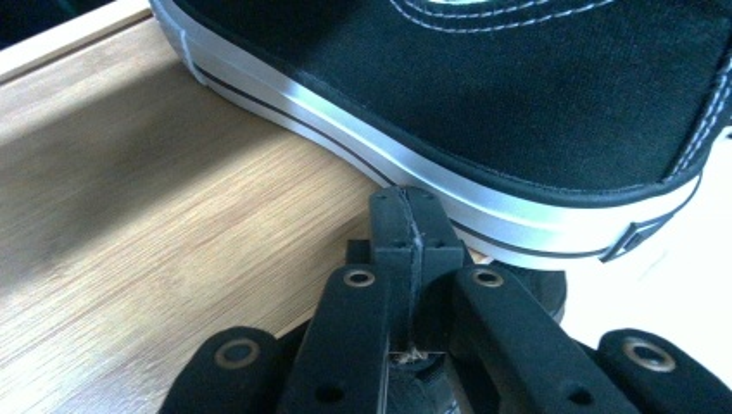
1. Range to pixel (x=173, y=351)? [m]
That's 0.108 m.
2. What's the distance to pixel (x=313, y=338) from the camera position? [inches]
It's roughly 2.3 in from the lens.
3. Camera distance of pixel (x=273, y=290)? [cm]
About 11.3 cm from the camera.
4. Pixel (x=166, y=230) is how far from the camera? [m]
About 0.130 m.
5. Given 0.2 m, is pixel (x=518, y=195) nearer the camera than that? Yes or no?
yes
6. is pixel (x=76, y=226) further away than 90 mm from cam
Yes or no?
yes
